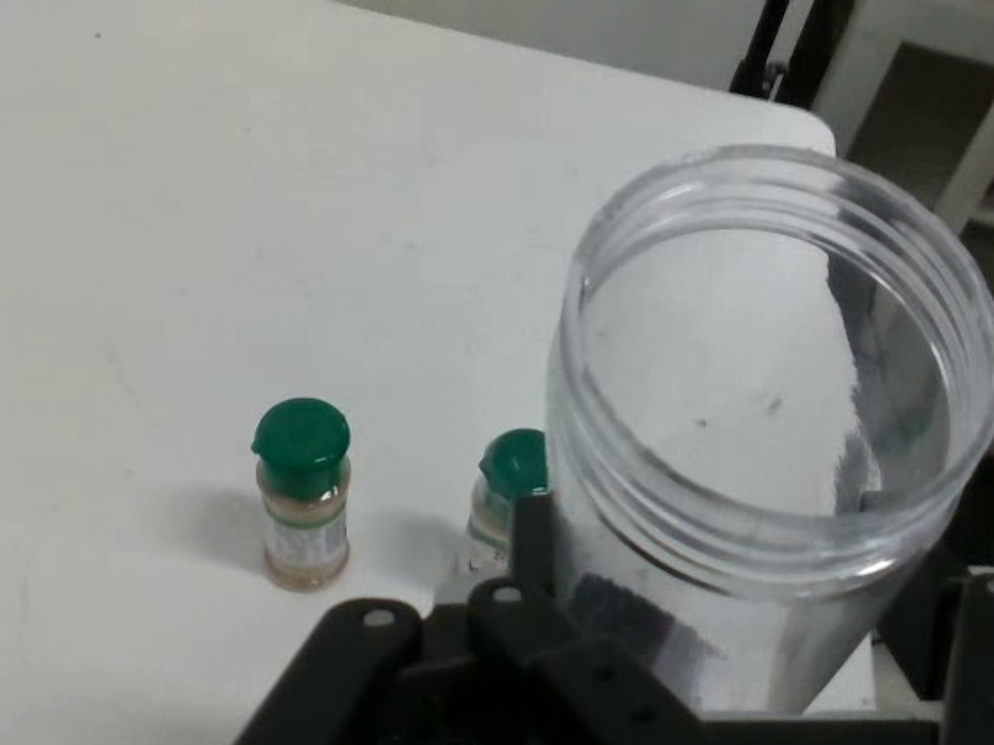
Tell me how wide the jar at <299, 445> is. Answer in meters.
My estimate is 0.033m.
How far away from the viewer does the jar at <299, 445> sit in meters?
Estimated at 0.420m.
